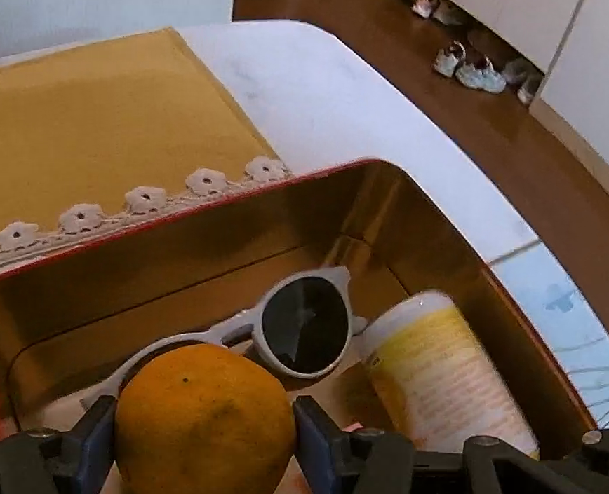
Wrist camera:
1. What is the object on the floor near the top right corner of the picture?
There are some shoes on the floor there, beside a white cabinet.
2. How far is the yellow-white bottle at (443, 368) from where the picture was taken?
18.0 centimetres.
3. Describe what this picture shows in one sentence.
A gripper holds an orange fruit over a gold-lined tin containing sunglasses and a white and yellow container, on a light table with a lace-edged tan mat.
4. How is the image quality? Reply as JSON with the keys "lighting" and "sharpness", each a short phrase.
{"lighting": "fairly dim indoor light", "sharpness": "somewhat soft, with fine print unreadable"}
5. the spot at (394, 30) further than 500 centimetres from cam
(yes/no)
No.
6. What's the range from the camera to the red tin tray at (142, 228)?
17.6 centimetres.
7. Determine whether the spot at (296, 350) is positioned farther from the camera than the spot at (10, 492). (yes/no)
Yes.
